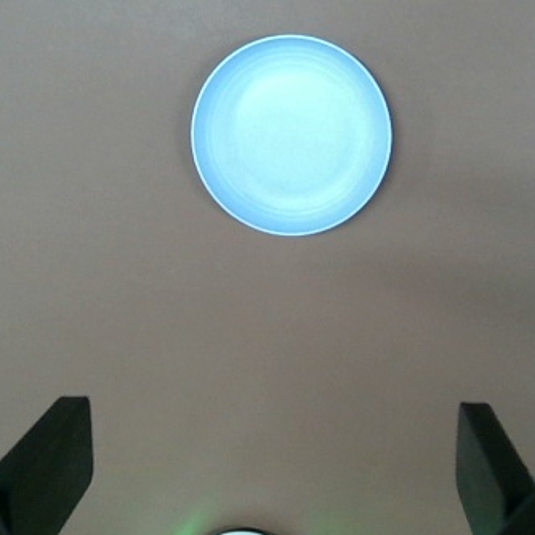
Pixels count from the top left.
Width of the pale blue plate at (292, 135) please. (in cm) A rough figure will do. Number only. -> 20
